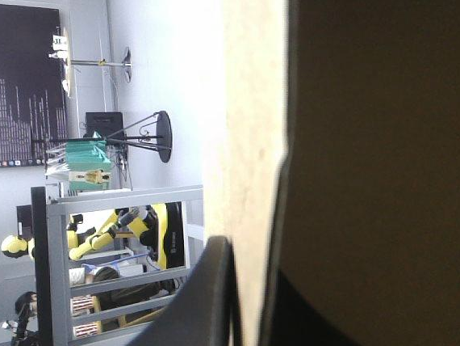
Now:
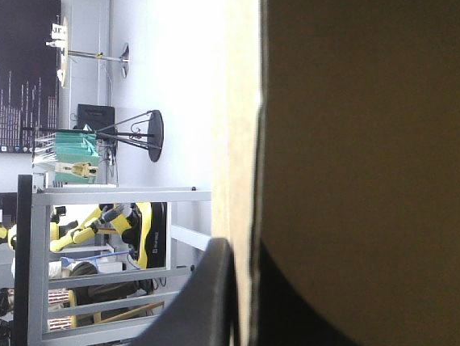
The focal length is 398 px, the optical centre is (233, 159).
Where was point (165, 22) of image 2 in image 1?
[164, 22]
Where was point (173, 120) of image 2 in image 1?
[181, 120]
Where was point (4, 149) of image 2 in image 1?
[18, 163]
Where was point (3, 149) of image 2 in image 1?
[17, 164]
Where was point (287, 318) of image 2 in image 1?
on the gripper
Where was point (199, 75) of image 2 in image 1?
[202, 72]
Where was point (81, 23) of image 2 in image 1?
[82, 31]
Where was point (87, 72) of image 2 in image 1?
[92, 80]
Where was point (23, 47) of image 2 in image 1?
[26, 61]
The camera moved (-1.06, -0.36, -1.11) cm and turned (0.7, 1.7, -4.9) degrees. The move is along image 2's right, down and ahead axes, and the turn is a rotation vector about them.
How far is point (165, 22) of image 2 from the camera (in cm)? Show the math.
In image 1: (164, 22)
Lens distortion: small
Corrected for the turn = (164, 22) rotated by (-0.7, -1.7, 4.9) degrees = (164, 21)
Parallax in x = 164 - 165 = -1 px, too small to triangulate
Estimated depth ≈ 329.5 cm
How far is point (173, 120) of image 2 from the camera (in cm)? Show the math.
In image 1: (181, 120)
Lens distortion: small
Corrected for the turn = (181, 120) rotated by (-0.7, -1.7, 4.9) degrees = (172, 120)
Parallax in x = 172 - 173 = -1 px, too small to triangulate
Estimated depth ≈ 315.7 cm
